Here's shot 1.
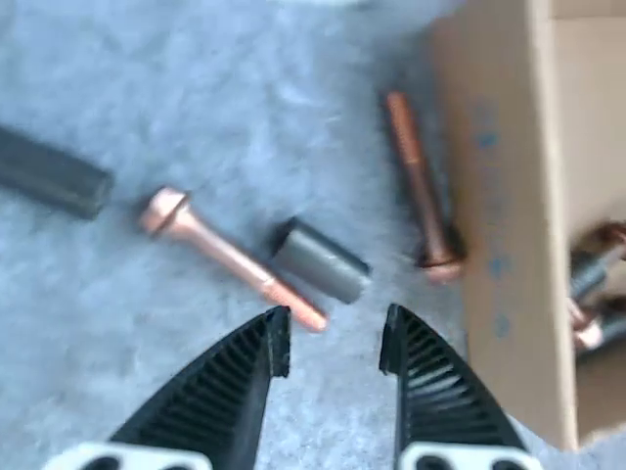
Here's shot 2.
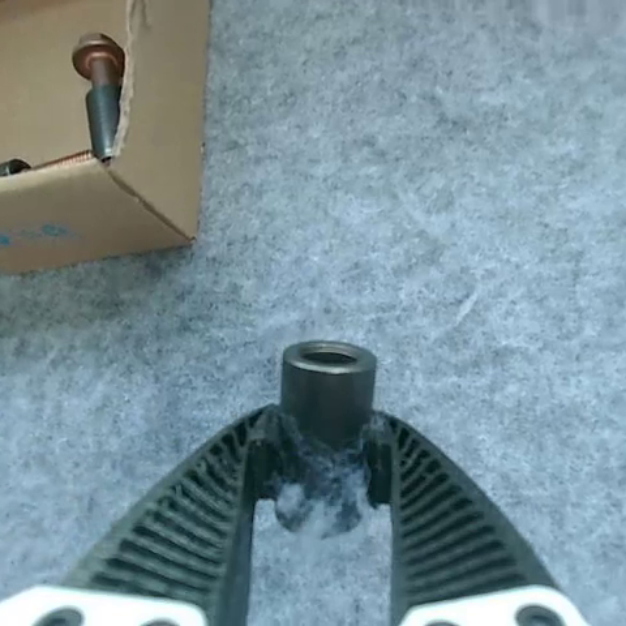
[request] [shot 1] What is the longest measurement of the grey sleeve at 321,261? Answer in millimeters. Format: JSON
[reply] {"value_mm": 35}
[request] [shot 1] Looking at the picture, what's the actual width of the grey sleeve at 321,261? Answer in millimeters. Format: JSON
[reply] {"value_mm": 17}
